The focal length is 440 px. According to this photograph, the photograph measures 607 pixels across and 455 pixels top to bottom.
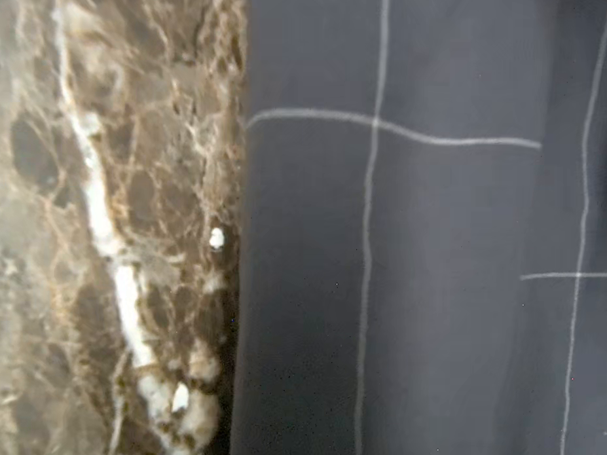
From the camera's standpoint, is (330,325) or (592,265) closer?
(330,325)

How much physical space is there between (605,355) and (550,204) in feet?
0.170

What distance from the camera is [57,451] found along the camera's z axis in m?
0.094

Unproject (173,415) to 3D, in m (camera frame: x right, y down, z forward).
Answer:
(-0.033, 0.044, 0.105)

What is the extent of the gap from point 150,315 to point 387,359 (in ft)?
0.187

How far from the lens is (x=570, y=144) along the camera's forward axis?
0.131 m

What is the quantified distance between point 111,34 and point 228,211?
0.045m

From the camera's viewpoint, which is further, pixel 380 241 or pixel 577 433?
pixel 577 433

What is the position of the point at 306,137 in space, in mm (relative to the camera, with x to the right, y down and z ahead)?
(0, -18, 98)

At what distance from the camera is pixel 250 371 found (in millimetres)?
97

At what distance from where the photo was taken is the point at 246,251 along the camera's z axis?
9.9 cm

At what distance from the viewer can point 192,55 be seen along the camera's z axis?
103mm

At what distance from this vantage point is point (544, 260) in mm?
132

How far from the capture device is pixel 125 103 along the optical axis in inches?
3.83

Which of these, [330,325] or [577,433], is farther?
[577,433]

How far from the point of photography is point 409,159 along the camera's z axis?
0.104 m

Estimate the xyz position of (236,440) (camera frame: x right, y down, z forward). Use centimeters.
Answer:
(-1.6, 4.5, 9.7)

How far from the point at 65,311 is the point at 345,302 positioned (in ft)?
0.209

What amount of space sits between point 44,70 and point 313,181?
0.204 ft

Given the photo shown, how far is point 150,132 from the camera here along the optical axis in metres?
0.100

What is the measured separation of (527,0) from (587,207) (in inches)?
2.30
